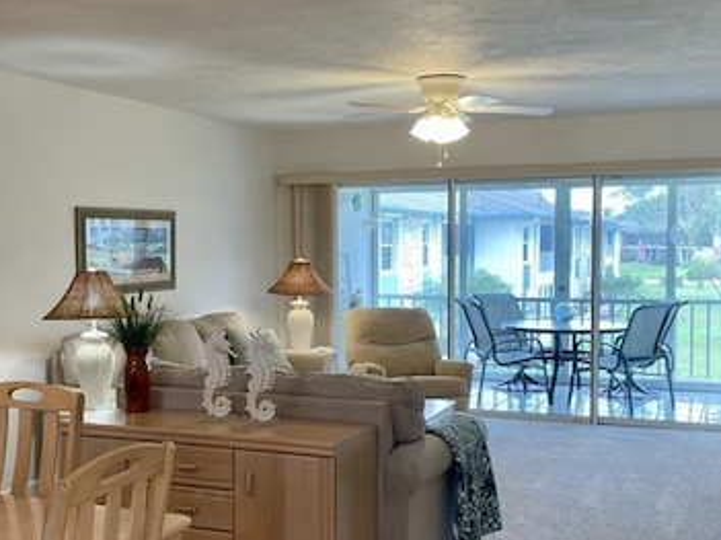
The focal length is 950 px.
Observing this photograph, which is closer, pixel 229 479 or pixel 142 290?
pixel 229 479

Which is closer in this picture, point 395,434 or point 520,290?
point 395,434

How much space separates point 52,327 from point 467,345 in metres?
3.72

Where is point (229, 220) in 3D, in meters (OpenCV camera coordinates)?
(-1.05, -0.39, 7.62)

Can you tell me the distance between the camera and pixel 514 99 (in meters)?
6.41

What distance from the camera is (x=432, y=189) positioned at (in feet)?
26.6

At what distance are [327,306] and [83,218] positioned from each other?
286 centimetres

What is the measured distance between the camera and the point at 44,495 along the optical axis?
2.79 m

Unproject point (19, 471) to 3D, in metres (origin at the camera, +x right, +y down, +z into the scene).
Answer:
(-1.05, 0.62, 2.88)

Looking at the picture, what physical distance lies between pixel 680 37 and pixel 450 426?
2135mm

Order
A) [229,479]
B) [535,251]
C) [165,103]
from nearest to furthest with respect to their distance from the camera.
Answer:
[229,479] < [165,103] < [535,251]

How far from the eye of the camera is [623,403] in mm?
7623

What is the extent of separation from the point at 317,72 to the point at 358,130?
268cm

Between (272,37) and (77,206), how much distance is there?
2.02 metres

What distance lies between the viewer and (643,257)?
7.56m

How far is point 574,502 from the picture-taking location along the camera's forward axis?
528 centimetres

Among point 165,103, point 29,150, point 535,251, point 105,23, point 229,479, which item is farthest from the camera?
point 535,251

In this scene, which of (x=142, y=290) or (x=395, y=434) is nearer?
(x=395, y=434)

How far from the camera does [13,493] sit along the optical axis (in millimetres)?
2817

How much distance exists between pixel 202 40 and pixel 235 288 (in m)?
3.44

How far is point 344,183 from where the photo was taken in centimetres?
819

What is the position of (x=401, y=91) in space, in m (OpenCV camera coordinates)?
(0.26, -1.12, 6.08)

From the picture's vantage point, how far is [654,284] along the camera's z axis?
757 cm
